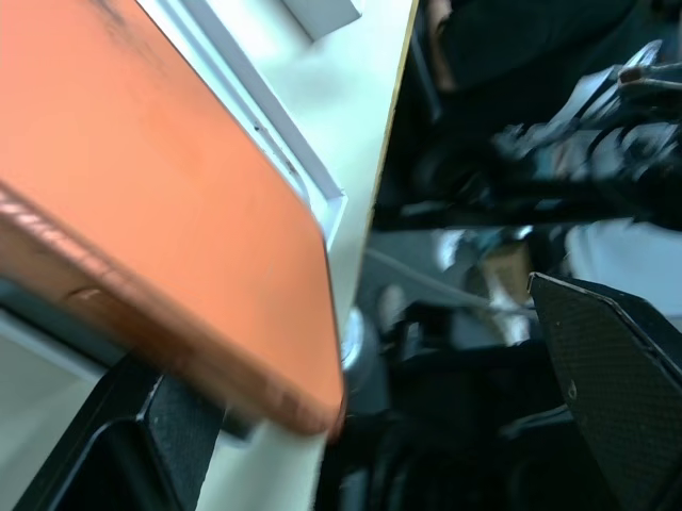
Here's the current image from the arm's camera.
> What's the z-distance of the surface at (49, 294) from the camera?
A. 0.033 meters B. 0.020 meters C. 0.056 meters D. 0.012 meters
C
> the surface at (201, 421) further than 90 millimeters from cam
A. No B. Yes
A
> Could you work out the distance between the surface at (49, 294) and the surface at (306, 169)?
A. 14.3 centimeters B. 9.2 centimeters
A
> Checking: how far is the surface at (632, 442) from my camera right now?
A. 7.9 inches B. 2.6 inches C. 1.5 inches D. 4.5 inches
B
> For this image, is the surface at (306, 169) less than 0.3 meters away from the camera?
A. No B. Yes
B
